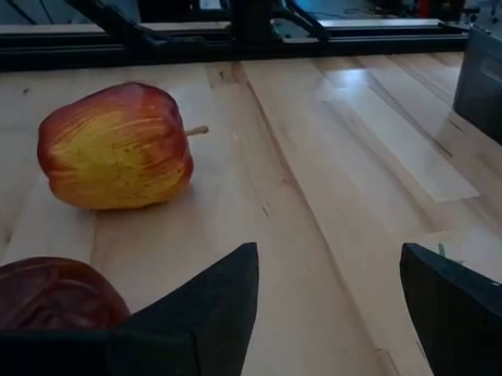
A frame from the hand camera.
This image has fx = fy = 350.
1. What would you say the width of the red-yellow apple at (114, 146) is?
Around 0.080 metres
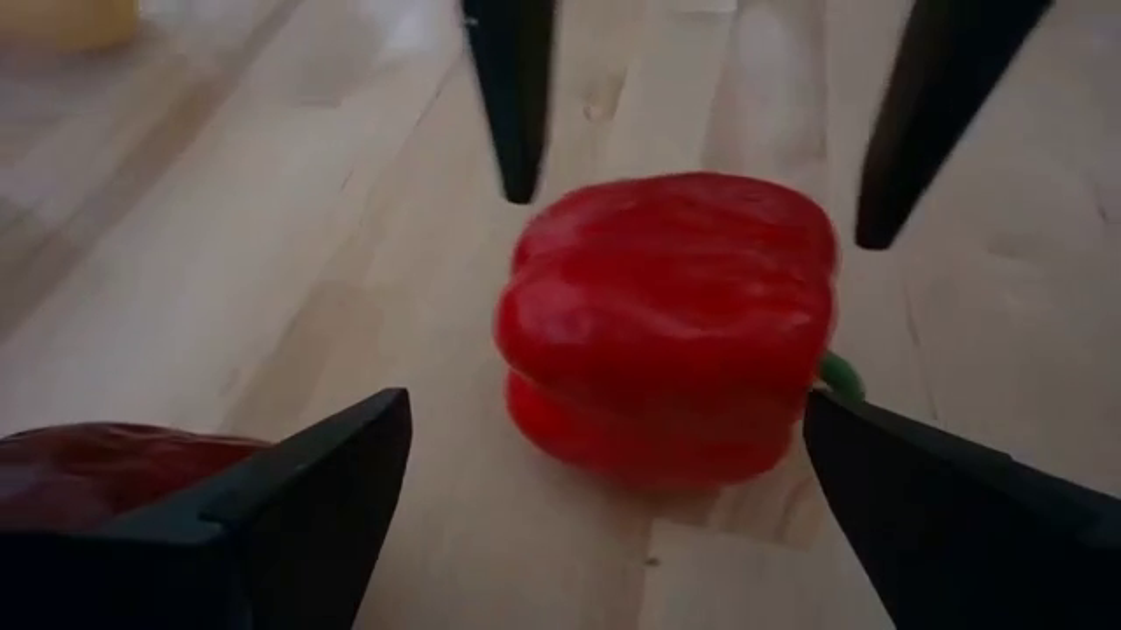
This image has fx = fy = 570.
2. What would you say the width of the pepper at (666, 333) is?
Around 0.072 metres
